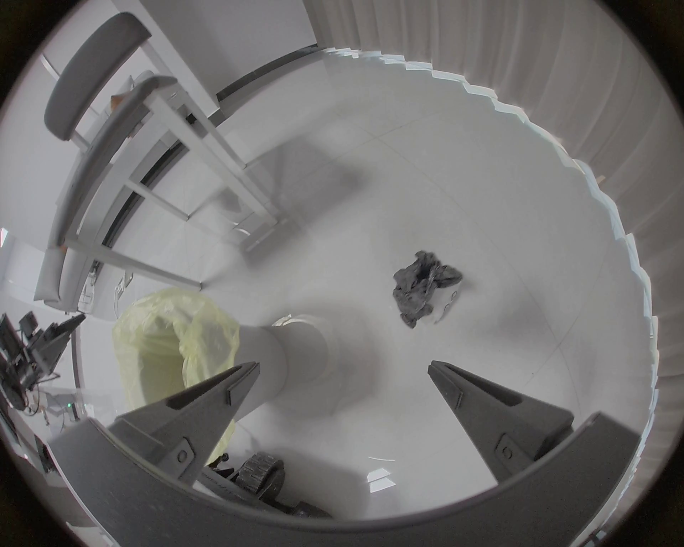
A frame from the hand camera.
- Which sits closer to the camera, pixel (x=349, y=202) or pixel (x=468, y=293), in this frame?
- pixel (x=468, y=293)
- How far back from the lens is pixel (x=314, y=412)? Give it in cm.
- 34.4 centimeters
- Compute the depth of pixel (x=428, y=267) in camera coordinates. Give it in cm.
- 21.8 centimeters
